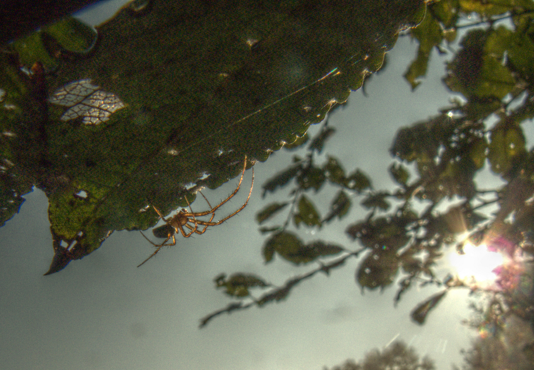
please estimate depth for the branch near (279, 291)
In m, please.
0.272 m
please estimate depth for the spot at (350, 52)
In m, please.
0.083 m
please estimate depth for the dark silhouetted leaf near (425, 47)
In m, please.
0.209 m
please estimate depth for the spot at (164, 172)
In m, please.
0.090 m
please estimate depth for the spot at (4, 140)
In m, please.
0.081 m
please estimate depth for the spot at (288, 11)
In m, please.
0.079 m
